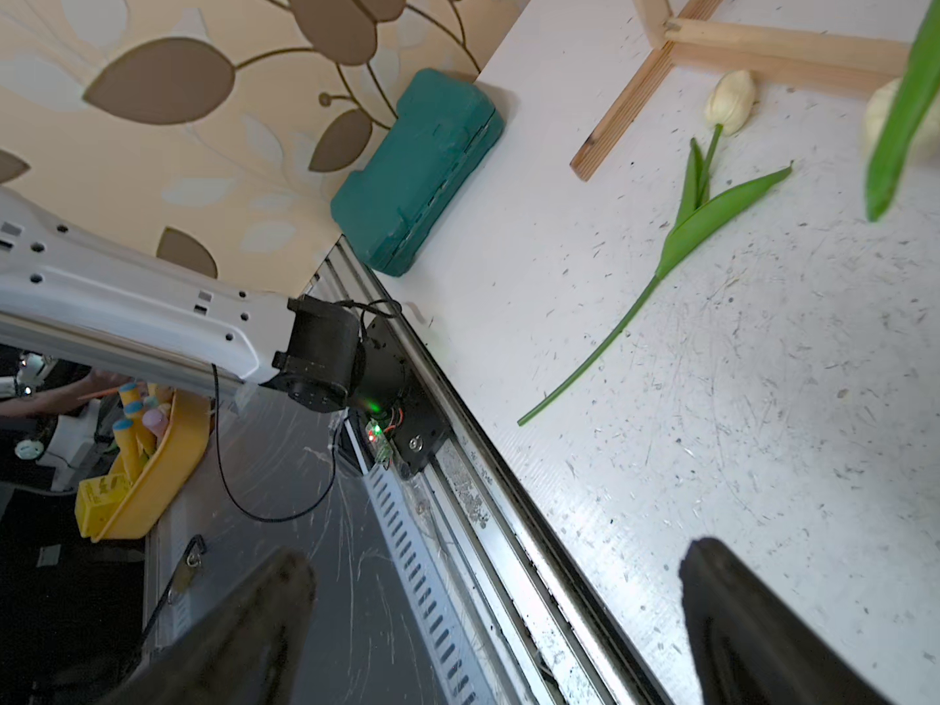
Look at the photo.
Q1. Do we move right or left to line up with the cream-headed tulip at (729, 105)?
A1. right

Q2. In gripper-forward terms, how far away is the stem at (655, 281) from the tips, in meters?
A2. 0.265

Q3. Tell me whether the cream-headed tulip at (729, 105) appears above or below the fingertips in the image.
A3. Above

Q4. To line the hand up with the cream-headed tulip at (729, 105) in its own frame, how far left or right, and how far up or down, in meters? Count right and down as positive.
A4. 0.181, -0.074

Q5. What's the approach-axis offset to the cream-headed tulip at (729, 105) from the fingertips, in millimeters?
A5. 308

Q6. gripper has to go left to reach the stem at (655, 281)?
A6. No

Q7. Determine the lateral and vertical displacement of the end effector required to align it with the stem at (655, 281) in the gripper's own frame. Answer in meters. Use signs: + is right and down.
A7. 0.130, 0.042

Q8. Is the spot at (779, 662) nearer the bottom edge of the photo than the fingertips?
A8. Yes

